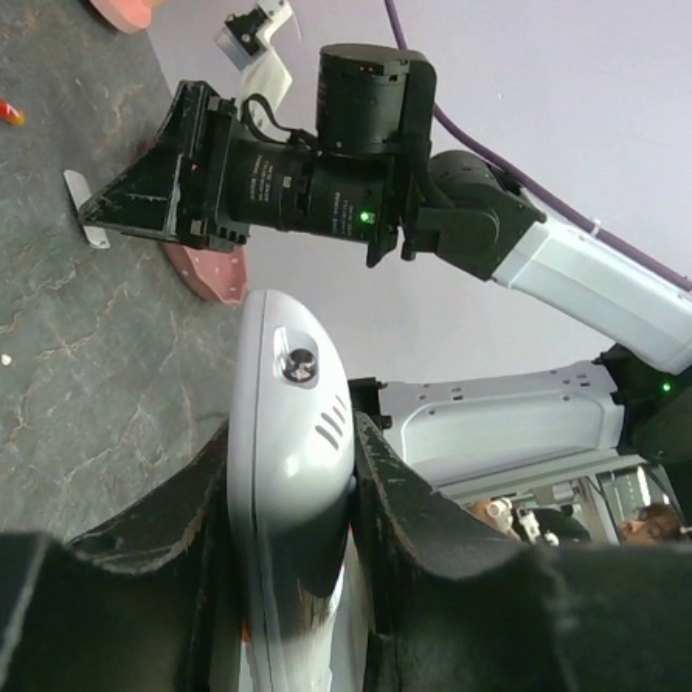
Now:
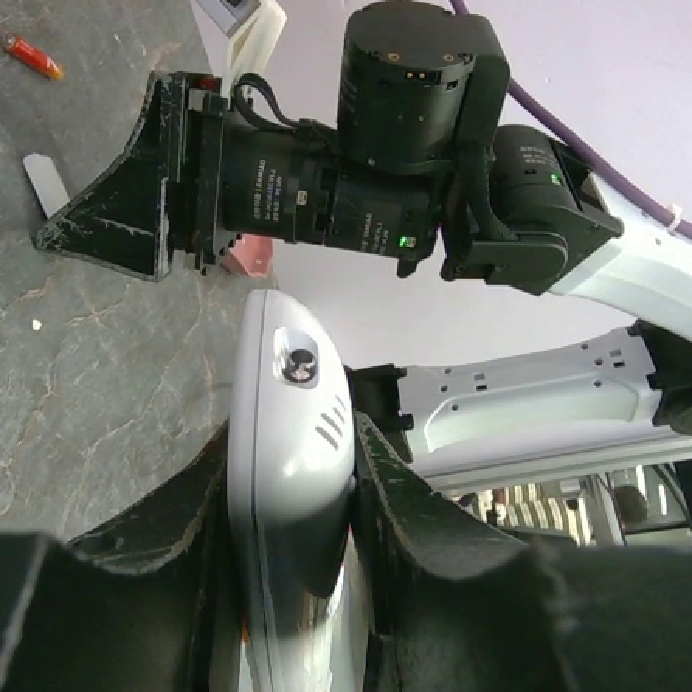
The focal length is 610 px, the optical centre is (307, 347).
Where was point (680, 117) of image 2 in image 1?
[631, 123]
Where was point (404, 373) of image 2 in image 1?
[384, 385]
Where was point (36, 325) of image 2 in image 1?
[6, 359]
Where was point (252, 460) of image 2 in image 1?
moved
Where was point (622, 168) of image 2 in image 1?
[581, 175]
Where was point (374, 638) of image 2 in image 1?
on the gripper
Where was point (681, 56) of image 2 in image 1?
[626, 66]
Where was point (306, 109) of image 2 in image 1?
hidden
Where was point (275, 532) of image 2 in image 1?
moved
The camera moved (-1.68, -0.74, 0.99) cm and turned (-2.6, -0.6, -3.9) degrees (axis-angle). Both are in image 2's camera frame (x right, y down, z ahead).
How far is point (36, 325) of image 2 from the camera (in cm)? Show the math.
Same point in image 1: (6, 359)
Lens distortion: small
Corrected for the turn = (6, 359) rotated by (2.6, 0.6, 3.9) degrees = (14, 311)
Shift in x = 14 - 36 = -22 px
Pixels from centre = 14 - 307 = -293 px
Depth = (focal length × move right - pixels from centre × move ahead) / shift = (610 × (-1.68) - (-293) × 0.99) / (-22) = (-1024.8 - (-290.07)) / (-22) = -734.73 / (-22) = 33.4 cm
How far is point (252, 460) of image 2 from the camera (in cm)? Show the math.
Same point in image 1: it moved, so can't triangulate
Depth ≈ 9.8 cm
